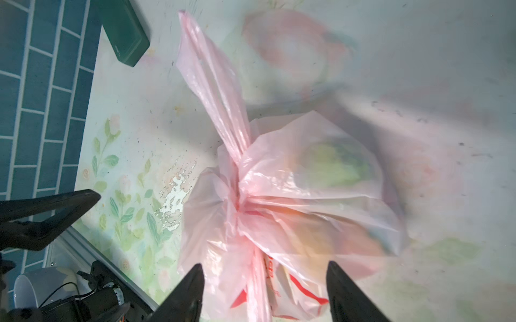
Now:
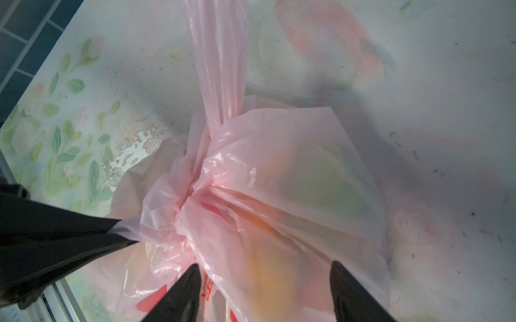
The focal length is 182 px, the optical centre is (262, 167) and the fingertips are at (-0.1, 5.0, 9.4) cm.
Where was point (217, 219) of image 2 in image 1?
[260, 218]
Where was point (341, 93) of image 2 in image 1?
[320, 86]
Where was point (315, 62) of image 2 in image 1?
[291, 68]
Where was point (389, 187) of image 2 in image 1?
[385, 148]
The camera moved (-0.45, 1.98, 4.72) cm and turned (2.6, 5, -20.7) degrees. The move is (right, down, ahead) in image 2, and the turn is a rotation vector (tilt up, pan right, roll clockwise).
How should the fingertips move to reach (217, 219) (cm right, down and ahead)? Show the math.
Same point in image 1: (260, 218)
Lens distortion: small
Without the rotation = (260, 218) rotated by (-2.6, -5, 20.7) degrees = (224, 220)
Parallax in x = 224 - 217 = 7 px, too small to triangulate
Depth: about 12.4 cm
Right of the camera: about -3.1 cm
Down from the camera: about 3.3 cm
Offset = (right, down, depth) - fingertips = (-3.1, 3.3, 12.4) - (-0.1, 5.0, 9.4) = (-3.0, -1.7, 3.0) cm
Would closing now pinch that exact spot? no
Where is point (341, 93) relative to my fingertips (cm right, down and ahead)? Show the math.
Same point in image 1: (320, 86)
Lens distortion: small
Without the rotation = (320, 86) rotated by (-2.6, -5, 20.7) degrees = (325, 119)
Parallax in y = 119 - 93 = 26 px
Pixels from centre = 119 - 167 = -48 px
Depth = (focal length * move down - pixels from centre * move ahead) / parallax = (182 * 1.98 - (-48) * 4.72) / 26 = (360.36 - (-226.56)) / 26 = 586.92 / 26 = 22.6 cm
Right of the camera: about 9.8 cm
Down from the camera: about -8.6 cm
Offset = (right, down, depth) - fingertips = (9.8, -8.6, 22.6) - (-0.1, 5.0, 9.4) = (9.9, -13.6, 13.2) cm
Would closing now pinch that exact spot? no
